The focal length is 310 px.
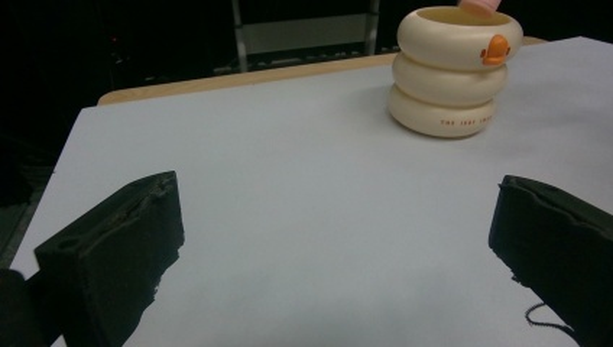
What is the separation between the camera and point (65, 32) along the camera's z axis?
43.44 inches

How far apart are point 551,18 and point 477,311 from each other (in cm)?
125.5

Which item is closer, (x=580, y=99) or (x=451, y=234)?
(x=451, y=234)

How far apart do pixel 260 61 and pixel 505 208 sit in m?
1.78

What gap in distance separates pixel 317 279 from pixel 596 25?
121.4 centimetres

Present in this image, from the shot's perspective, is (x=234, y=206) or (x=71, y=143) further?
(x=71, y=143)

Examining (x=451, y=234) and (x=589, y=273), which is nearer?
(x=589, y=273)

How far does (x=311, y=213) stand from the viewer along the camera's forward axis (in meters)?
0.22

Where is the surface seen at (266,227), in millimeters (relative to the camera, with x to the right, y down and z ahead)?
(-26, 36, 210)

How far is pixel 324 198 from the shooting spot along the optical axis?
0.763ft

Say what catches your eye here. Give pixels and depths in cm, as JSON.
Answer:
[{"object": "cream cup", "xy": [454, 64], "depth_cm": 25.0}]

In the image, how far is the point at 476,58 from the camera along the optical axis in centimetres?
24.3

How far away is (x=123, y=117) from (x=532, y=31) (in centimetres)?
130.4

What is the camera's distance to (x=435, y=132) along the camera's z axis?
288 mm

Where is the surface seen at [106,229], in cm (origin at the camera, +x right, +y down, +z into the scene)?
(-3.9, 1.1, 6.0)

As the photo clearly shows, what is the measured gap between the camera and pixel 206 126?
316 mm

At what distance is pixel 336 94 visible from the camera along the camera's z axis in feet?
1.23

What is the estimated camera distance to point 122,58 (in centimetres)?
151.3
